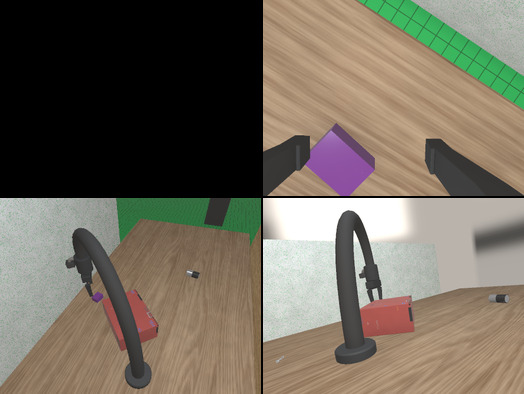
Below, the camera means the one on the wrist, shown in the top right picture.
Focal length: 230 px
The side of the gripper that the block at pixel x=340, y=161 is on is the left.
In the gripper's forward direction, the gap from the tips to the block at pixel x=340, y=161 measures 1 inch.
